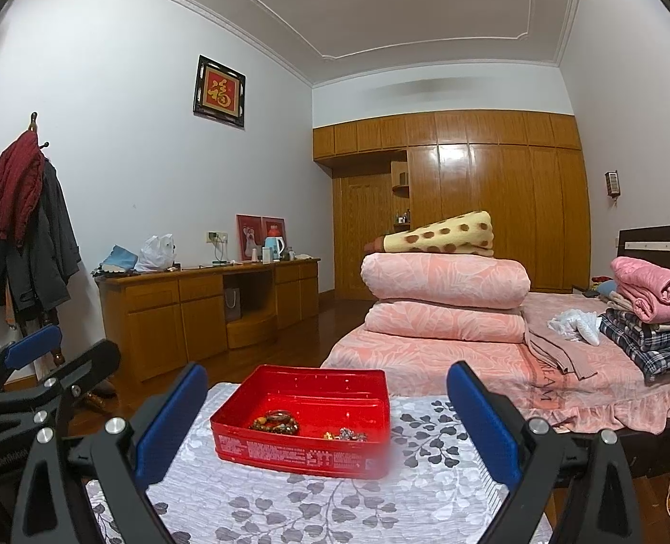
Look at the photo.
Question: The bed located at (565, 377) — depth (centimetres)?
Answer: Close to 62.6 cm.

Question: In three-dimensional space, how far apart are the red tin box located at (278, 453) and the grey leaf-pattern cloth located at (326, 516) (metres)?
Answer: It comes to 0.107 m.

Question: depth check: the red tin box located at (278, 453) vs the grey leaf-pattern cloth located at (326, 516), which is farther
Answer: the red tin box

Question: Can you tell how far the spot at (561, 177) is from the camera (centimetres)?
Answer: It's 251.8 cm away.

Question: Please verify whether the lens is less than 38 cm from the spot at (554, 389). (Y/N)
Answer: N.

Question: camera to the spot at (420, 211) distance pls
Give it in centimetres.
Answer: Its depth is about 332.4 cm.

